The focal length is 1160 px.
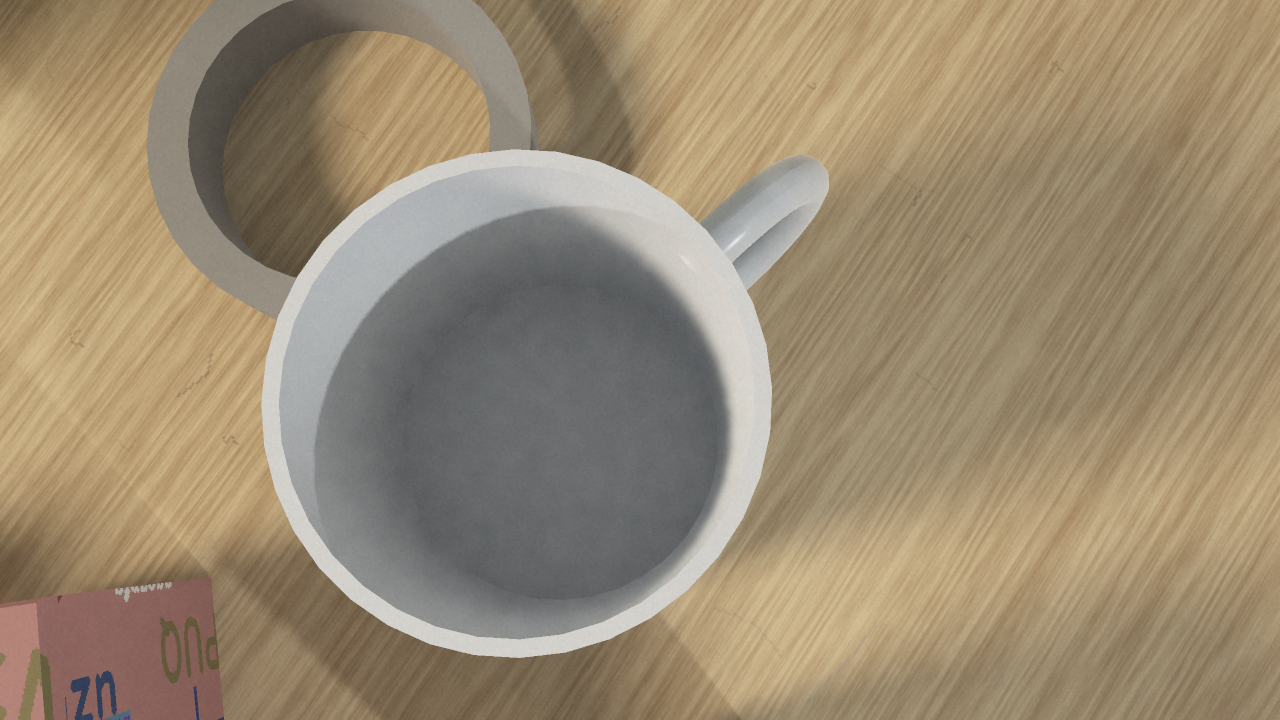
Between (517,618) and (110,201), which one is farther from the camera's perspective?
(110,201)

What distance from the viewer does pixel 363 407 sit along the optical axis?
0.843 feet

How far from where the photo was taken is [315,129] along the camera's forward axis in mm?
316

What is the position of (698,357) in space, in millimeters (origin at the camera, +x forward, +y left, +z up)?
(294, -15, 1)

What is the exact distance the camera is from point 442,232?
233 mm

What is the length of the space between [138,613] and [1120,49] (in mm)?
287

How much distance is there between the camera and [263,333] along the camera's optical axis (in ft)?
1.012

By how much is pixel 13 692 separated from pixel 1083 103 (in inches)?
11.38

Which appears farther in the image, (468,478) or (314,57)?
(314,57)

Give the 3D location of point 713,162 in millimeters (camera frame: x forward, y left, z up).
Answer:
(314, -20, 54)

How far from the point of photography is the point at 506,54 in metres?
0.294

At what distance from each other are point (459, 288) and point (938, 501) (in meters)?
0.134

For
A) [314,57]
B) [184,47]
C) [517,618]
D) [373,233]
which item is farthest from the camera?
[314,57]

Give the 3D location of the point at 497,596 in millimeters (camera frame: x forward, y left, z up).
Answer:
(274, 34, -56)

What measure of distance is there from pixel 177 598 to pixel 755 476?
157mm

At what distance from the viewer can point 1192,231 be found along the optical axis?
31.1cm

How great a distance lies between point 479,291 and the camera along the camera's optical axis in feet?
0.950

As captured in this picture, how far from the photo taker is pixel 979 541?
11.80 inches

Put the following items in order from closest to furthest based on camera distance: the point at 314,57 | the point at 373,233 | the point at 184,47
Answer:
the point at 373,233 → the point at 184,47 → the point at 314,57

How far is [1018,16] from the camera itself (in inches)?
12.59

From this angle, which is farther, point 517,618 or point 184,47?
point 184,47

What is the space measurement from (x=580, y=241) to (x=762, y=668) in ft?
0.396

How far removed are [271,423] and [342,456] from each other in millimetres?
40
